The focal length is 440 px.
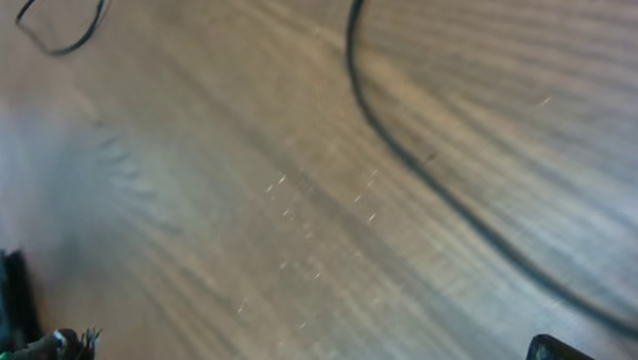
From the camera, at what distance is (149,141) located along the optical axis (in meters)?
0.353

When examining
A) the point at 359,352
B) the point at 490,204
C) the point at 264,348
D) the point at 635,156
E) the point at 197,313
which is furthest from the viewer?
the point at 197,313

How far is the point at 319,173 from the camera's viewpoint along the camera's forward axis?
0.238 metres

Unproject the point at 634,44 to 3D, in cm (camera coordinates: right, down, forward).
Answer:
(11.3, -4.9, 16.0)

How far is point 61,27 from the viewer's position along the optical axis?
532 mm

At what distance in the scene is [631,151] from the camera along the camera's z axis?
6.06 inches

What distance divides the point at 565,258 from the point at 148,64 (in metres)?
0.347

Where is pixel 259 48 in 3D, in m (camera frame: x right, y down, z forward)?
(-0.039, -0.086, 0.290)

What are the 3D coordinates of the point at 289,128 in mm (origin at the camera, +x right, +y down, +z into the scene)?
(-17, -30, 259)

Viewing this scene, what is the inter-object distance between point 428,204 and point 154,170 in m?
0.229

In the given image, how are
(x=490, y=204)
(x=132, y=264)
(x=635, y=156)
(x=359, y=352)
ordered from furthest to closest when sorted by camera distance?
(x=132, y=264) → (x=359, y=352) → (x=490, y=204) → (x=635, y=156)

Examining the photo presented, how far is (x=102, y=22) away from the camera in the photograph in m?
0.459

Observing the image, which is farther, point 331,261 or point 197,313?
point 197,313

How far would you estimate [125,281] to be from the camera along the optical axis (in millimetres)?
337

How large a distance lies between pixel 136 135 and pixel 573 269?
331 millimetres

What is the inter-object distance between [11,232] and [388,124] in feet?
1.665

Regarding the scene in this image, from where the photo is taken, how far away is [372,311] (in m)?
0.203

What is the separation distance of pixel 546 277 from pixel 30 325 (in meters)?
0.459

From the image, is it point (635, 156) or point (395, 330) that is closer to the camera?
point (635, 156)

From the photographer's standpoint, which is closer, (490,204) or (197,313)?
(490,204)

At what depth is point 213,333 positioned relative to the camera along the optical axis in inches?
10.45

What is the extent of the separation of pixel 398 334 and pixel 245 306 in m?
0.099

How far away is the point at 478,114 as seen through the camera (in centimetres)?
19.1
